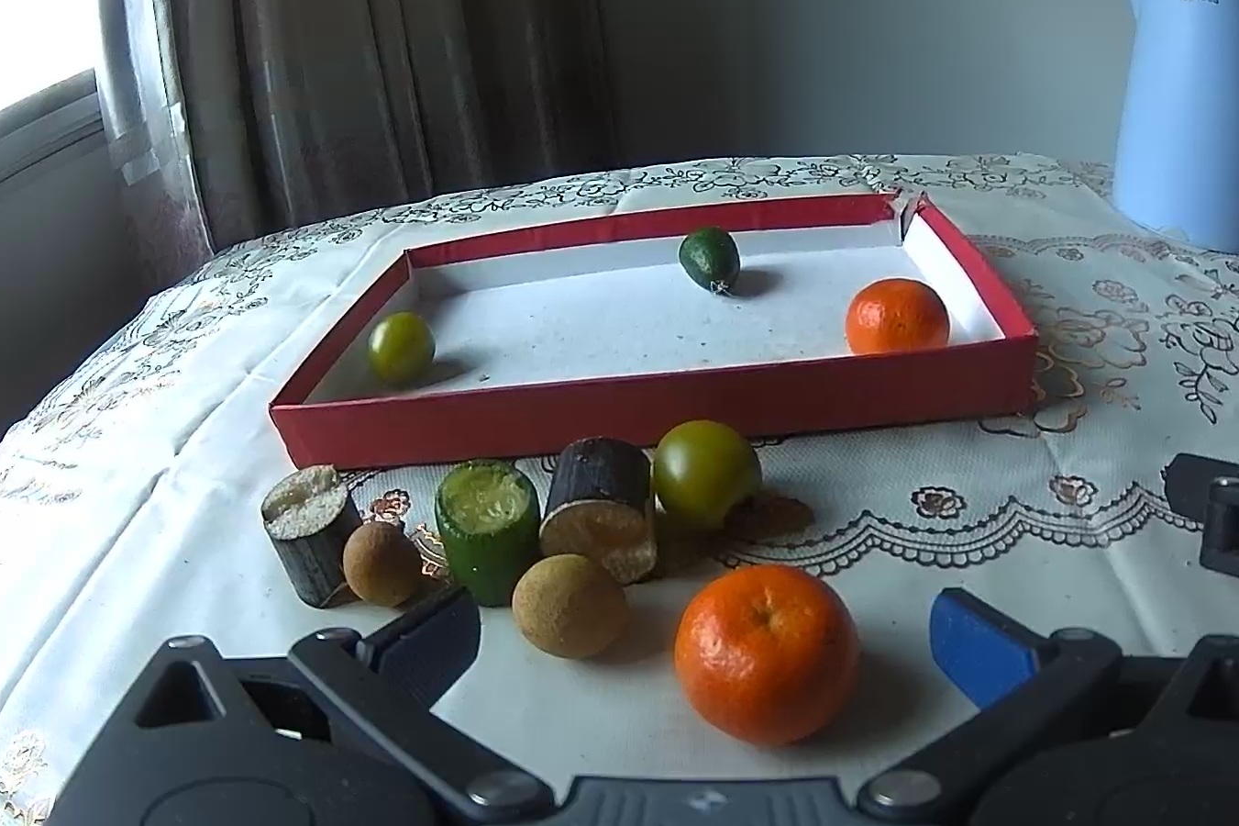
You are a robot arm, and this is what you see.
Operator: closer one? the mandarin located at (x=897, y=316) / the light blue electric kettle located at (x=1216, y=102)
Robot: the mandarin
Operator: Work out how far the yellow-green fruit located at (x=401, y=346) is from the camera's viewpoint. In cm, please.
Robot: about 29.8 cm
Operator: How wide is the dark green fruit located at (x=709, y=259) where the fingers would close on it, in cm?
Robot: about 3.3 cm
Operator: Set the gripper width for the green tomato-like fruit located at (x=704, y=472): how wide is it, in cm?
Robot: about 3.3 cm
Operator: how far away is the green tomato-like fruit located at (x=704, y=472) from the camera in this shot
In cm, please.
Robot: about 20.5 cm
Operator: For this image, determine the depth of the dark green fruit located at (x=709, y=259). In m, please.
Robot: about 0.351 m
